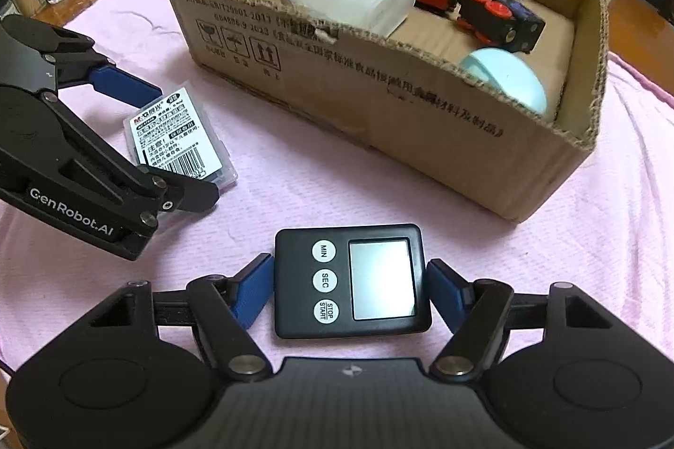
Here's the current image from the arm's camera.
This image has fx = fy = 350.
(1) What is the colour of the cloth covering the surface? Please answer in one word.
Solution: Pink
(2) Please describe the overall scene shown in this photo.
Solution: A gripper is positioned around a small electronic device with buttons and a display, resting on a cloth-covered surface. A second robotic gripper reaches in from the left beside a small clear case with a printed label. An open cardboard box containing several items stands at the top of the view.
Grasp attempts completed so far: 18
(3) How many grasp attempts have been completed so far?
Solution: 18 grasp attempts
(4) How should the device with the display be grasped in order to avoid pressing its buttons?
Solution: It should be held gently by its side edges, keeping the fingers clear of its front face.
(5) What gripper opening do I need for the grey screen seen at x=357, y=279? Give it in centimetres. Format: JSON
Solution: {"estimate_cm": 2.7}
